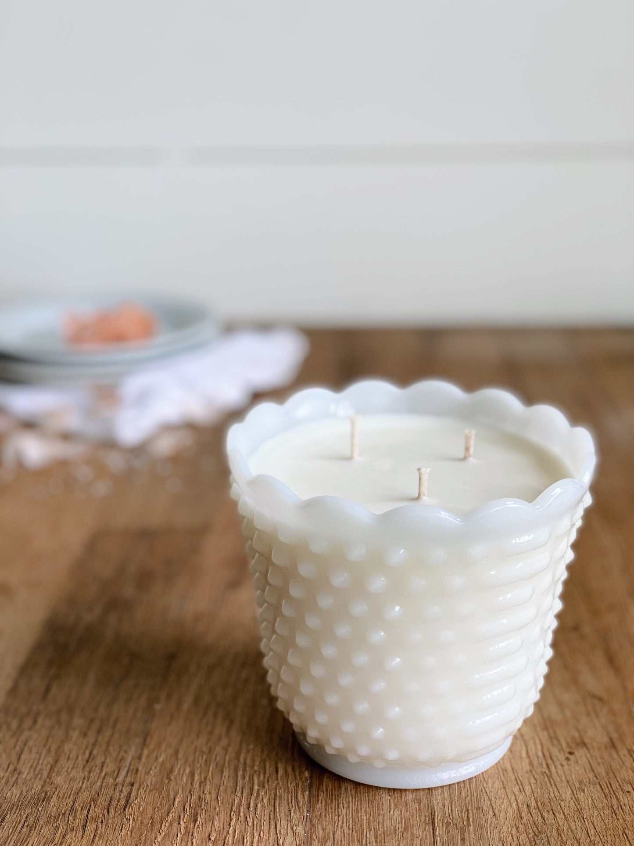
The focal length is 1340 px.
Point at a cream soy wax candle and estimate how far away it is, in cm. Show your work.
Pixel: (406, 567)
Endpoints: (403, 784), (413, 385)
Size in pixels = √((413 − 403)² + (784 − 385)²) = 399 px
Real size ≈ 12.0 cm
Depth = focal length × real size ÷ size in pixels = 1340 × 12.0 ÷ 399 = 40.3 cm
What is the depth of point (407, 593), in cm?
38.3
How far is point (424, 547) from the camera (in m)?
0.377
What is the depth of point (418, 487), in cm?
41.0
